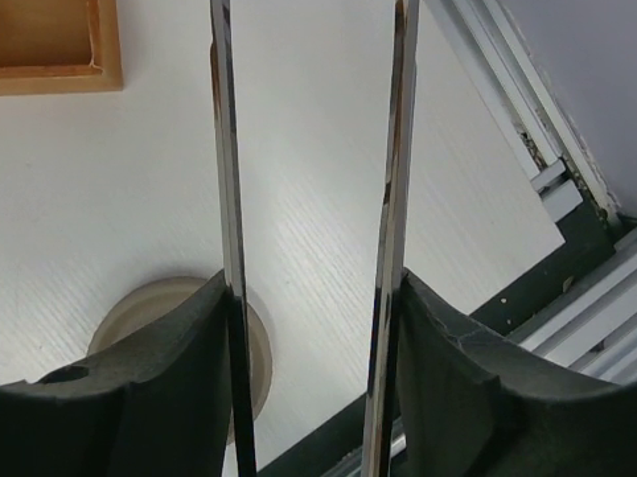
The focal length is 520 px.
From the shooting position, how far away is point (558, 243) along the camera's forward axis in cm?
38.3

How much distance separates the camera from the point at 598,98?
372 mm

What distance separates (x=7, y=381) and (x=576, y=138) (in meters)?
0.44

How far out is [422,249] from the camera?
1.197 feet

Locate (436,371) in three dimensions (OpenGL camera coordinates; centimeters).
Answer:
(1.9, -2.2, -8.5)

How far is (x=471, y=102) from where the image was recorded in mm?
358

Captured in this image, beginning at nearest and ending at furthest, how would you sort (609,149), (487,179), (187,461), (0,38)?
(187,461) → (0,38) → (487,179) → (609,149)

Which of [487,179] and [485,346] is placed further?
[487,179]

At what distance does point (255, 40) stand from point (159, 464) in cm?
30.3

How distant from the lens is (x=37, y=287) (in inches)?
12.72

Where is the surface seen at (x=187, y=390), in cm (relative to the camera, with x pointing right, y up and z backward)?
(-2.1, -2.4, -8.2)

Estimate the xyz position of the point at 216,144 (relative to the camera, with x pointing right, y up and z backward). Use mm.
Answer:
(-66, 60, -329)

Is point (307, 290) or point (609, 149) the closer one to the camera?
point (307, 290)

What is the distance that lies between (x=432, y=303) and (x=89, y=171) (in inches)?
10.78

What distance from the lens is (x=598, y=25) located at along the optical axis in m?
0.33

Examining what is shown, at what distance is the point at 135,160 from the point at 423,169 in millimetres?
192

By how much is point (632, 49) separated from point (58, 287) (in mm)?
393

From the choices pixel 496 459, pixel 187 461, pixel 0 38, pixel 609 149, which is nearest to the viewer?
pixel 496 459

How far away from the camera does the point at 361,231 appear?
35.6 cm

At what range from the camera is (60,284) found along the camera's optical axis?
32.5cm

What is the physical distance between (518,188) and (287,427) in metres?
0.24

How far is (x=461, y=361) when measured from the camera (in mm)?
80

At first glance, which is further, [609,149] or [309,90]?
[609,149]
